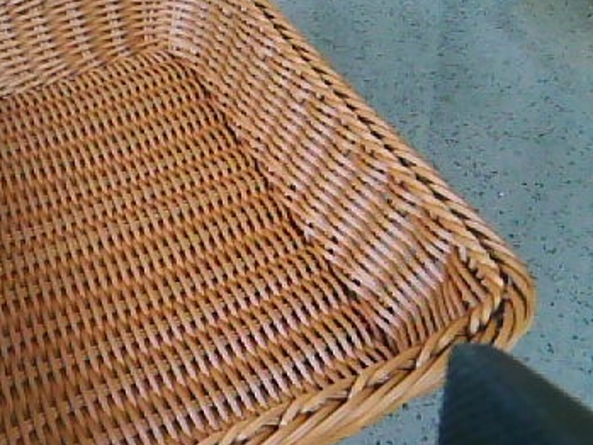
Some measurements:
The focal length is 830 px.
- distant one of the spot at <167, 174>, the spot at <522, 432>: The spot at <167, 174>
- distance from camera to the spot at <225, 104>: 45 cm
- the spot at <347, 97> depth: 37 cm
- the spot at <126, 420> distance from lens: 32 cm
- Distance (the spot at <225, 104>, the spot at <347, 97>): 10 cm
